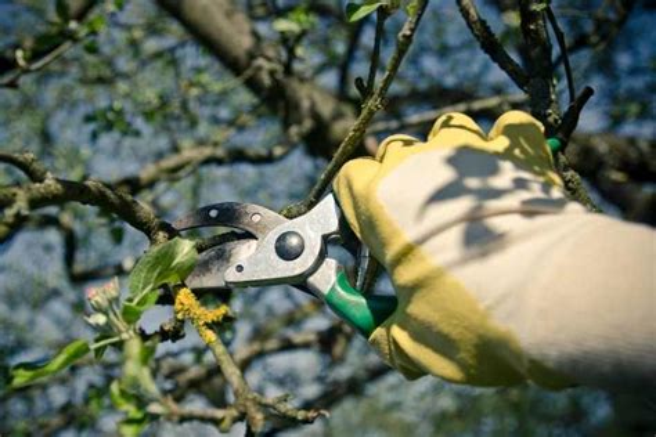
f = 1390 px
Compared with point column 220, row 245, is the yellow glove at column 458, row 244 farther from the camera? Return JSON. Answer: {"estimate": false}
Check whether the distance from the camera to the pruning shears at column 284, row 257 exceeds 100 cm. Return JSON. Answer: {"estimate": false}
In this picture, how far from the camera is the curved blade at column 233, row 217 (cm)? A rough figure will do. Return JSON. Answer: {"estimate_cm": 75}
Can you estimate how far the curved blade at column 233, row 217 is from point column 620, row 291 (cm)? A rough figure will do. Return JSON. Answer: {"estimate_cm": 24}
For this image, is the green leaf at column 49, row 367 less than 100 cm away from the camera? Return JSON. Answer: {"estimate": true}
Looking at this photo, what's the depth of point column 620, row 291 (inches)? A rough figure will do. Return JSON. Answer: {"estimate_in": 23}
